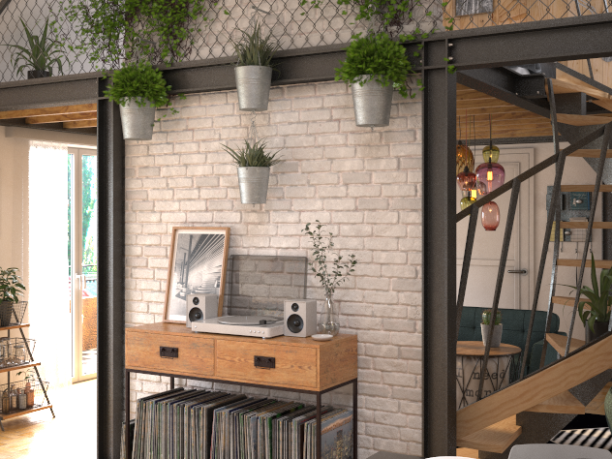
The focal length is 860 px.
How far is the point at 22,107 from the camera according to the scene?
5826 millimetres

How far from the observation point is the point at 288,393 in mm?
4899

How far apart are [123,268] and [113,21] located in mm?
1567

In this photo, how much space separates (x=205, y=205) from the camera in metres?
5.16

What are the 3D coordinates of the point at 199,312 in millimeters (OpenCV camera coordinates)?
(-604, 471, 4881)

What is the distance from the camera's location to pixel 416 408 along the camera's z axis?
4.51 meters

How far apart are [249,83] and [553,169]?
503 cm

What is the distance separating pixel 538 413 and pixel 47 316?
447cm

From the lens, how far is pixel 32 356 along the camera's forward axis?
692 cm

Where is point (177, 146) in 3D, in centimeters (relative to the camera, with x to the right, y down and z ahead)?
(-79, -51, 526)

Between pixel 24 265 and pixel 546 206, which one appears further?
pixel 546 206

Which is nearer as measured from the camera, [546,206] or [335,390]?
[335,390]

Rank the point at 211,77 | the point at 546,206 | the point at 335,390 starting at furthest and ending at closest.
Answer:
the point at 546,206 > the point at 211,77 > the point at 335,390

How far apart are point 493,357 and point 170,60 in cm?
311

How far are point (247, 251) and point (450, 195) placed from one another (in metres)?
1.30

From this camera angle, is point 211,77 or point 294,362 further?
point 211,77

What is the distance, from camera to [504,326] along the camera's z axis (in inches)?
300

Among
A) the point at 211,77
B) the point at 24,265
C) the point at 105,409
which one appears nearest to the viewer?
the point at 211,77

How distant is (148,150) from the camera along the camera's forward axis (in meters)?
5.38

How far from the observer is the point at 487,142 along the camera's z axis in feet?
29.7

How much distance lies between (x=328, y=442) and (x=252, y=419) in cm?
42

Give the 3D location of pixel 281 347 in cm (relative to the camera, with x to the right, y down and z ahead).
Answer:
(-13, 60, 438)

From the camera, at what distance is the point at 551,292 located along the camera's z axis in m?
5.32
